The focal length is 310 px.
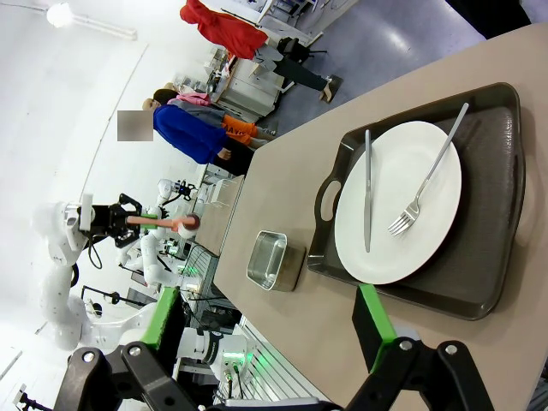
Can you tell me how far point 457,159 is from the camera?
1.131 ft

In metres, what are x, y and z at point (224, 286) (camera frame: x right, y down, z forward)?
(-0.179, 0.270, 1.080)

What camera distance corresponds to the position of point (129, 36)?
13.469ft

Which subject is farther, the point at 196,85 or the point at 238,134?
the point at 196,85

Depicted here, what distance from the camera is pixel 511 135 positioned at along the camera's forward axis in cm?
29.6

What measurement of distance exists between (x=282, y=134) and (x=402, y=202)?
3.390 metres

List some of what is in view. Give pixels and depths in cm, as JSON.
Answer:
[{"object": "tray", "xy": [492, 283], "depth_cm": 27.5}]

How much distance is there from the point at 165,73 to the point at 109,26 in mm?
1351

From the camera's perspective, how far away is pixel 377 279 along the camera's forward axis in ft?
1.356

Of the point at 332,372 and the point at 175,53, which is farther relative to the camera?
the point at 175,53

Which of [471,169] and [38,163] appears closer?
[471,169]

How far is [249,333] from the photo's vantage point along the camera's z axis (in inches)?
43.21

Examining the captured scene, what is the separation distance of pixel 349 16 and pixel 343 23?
0.118 m

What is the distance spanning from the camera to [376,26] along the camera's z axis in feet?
8.163

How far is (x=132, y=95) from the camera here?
4.240 meters

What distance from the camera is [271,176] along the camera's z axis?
1019 millimetres

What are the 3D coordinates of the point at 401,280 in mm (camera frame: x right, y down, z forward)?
(176, 97, 403)

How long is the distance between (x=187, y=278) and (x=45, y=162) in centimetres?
343.7
